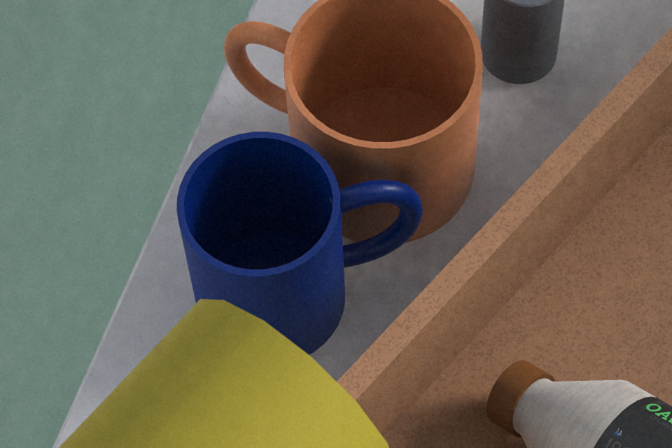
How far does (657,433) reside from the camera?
2.492 feet

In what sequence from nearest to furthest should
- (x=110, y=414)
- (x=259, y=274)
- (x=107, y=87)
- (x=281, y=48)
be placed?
(x=110, y=414), (x=259, y=274), (x=281, y=48), (x=107, y=87)

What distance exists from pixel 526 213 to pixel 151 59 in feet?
2.477

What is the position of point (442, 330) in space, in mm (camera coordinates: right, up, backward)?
(44, -44, -806)

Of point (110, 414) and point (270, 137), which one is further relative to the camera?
point (270, 137)

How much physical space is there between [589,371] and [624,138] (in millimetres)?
103

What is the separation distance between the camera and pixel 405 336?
779 mm

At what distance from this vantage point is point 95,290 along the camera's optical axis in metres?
1.553

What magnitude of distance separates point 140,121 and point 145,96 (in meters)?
0.020

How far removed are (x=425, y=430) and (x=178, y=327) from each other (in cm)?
34.6

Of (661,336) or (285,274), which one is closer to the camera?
(285,274)

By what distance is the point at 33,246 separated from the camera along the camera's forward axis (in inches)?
54.19

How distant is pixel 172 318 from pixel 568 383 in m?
0.184

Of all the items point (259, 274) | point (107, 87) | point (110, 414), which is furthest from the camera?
point (107, 87)

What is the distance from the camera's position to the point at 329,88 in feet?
2.953

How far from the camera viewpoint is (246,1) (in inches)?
68.30

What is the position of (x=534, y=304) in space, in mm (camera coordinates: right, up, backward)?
(89, -36, -864)

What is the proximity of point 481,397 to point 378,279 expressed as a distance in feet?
0.242

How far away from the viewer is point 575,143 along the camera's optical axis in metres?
0.818

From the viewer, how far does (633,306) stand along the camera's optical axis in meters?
0.862

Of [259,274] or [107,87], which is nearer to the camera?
[259,274]

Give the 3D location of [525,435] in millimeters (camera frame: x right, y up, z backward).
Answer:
(78, -87, -802)

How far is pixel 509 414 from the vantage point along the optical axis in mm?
808
